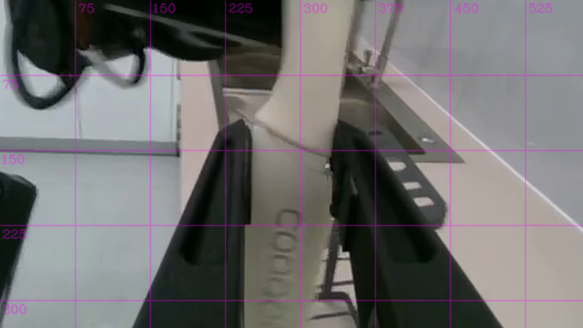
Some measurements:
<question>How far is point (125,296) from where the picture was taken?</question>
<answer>123.3 cm.</answer>
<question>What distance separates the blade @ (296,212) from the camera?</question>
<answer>11.9 cm.</answer>
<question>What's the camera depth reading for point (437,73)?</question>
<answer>99.4 cm.</answer>
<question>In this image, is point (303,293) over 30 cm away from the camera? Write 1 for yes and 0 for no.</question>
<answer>0</answer>
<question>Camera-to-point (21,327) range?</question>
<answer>112.1 cm.</answer>
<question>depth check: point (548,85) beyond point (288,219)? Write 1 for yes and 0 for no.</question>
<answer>1</answer>
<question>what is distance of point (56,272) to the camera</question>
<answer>127.6 cm.</answer>
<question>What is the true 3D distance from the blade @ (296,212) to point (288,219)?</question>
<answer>0.3 cm.</answer>
